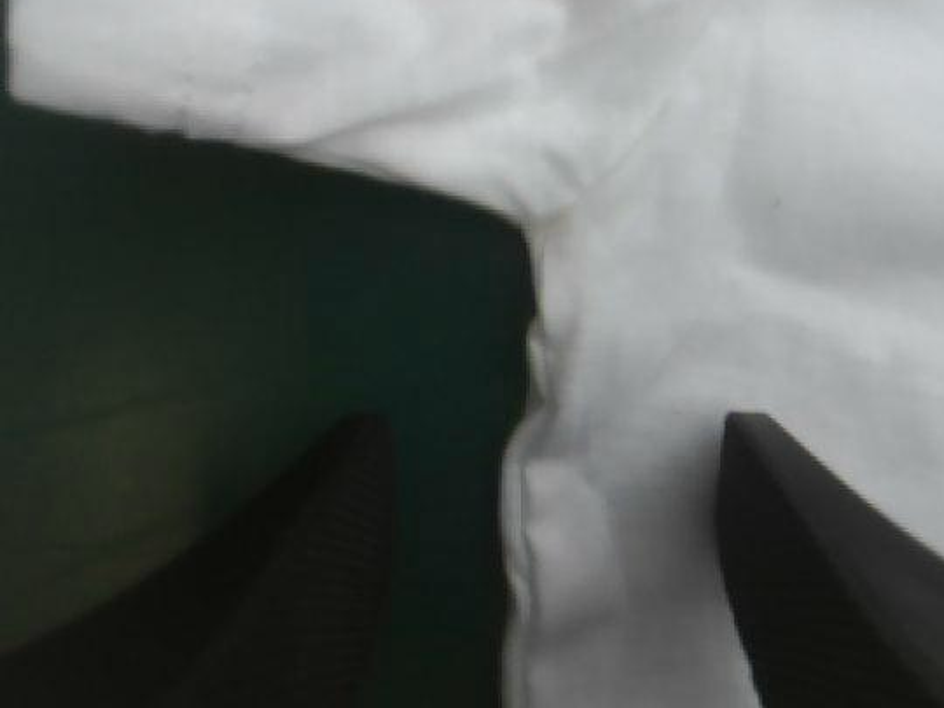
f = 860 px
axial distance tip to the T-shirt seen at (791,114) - 2 cm
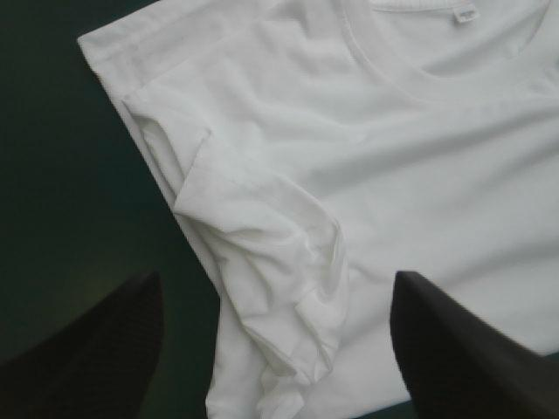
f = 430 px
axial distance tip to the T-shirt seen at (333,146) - 20 cm
